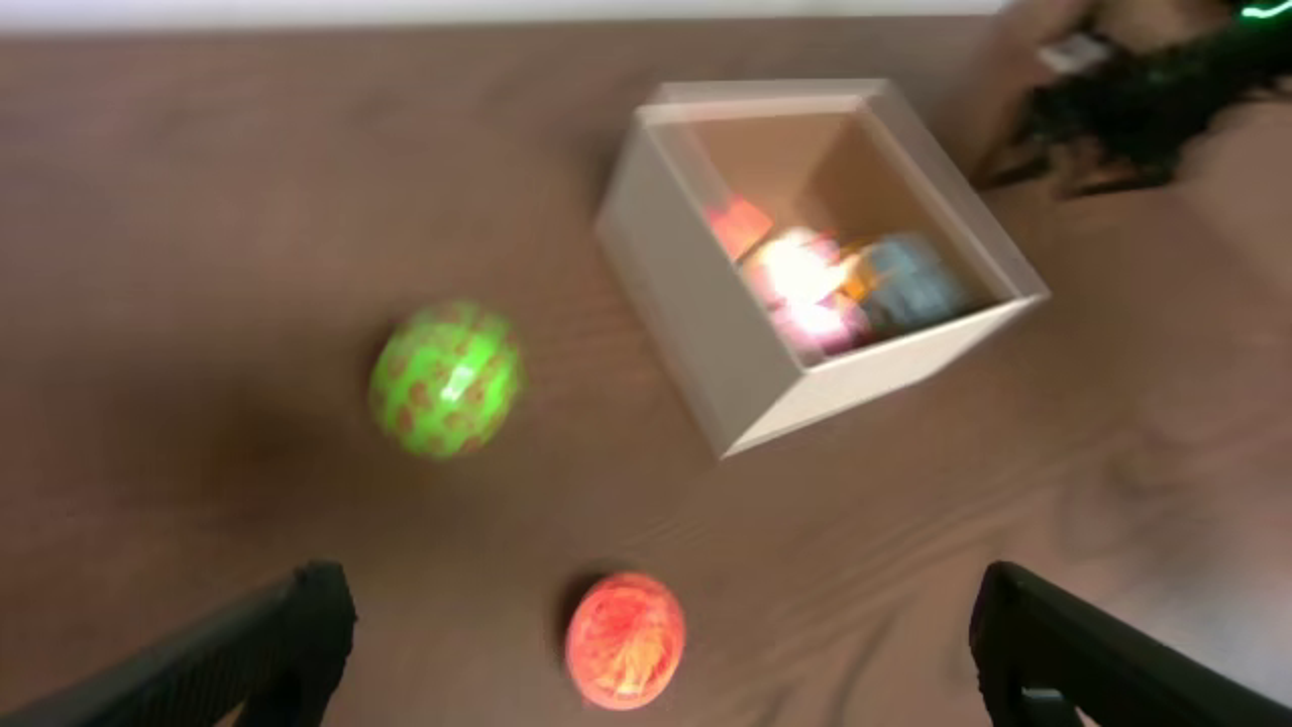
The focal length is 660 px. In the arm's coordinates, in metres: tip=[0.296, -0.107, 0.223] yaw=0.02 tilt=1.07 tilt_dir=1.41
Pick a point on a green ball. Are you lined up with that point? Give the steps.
Green ball: pixel (447, 374)
Spot straight below the gripper: below the picture
Error right in the picture ≈ -0.039 m
Error up in the picture ≈ 0.133 m
Picture right, in the arm's axes = (cos(yaw), sin(yaw)) = (cos(0.02), sin(0.02)) = (1.000, 0.020)
Picture up, in the arm's axes = (-sin(yaw), cos(yaw)) = (-0.020, 1.000)
Move = error right × picture right + error up × picture up = -0.039 × (1.000, 0.020) + 0.133 × (-0.020, 1.000) = (-0.042, 0.132) m
New position = tip + move = (0.296, -0.107) + (-0.042, 0.132) = (0.254, 0.025) m
Distance to move = √((-0.042)² + 0.132²) = 0.139 m
Lined up (within 0.02 m)? 0.139 ≥ 0.02, so no
